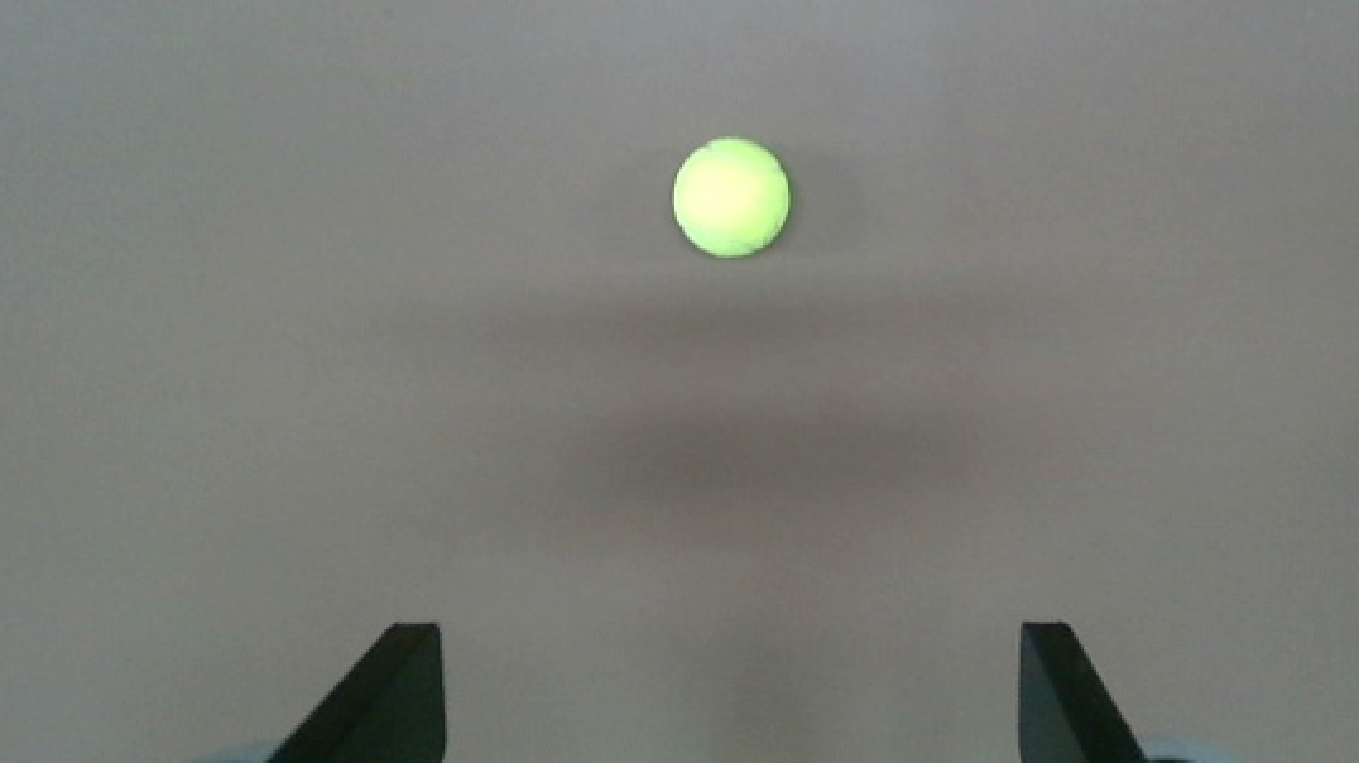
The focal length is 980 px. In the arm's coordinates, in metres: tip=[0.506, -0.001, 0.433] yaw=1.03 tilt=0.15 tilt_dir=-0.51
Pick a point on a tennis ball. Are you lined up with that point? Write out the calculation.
Tennis ball: at (733, 195)
Where the gripper would land: (773, 214)
Error right in the picture ≈ -0.022 m
Error up in the picture ≈ 0.013 m
Picture right, in the arm's axes = (cos(yaw), sin(yaw)) = (cos(1.03), sin(1.03)) = (0.515, 0.857)
Picture up, in the arm's axes = (-sin(yaw), cos(yaw)) = (-0.857, 0.515)
Move = error right * picture right + error up * picture up = -0.022 * (0.515, 0.857) + 0.013 * (-0.857, 0.515) = (-0.022, -0.012) m
New position = tip + move = (0.506, -0.001) + (-0.022, -0.012) = (0.484, -0.013) m
Distance to move = sqrt((-0.022)^2 + (-0.012)^2) = 0.025 m
Lined up (within 0.02 m)? 0.025 >= 0.02, so no
